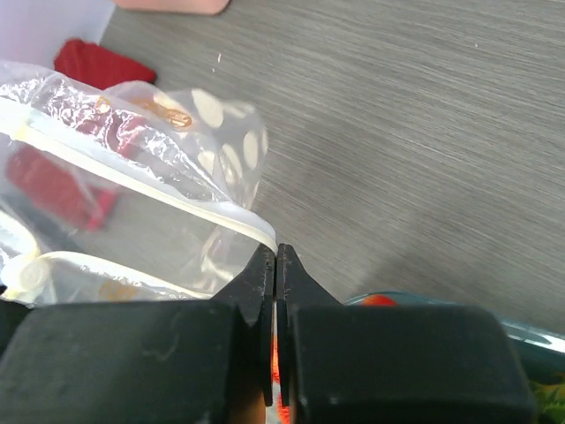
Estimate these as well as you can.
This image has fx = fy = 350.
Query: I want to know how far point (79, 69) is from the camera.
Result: about 51.3 cm
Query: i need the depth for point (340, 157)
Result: about 36.3 cm
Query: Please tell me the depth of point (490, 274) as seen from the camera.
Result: about 29.6 cm
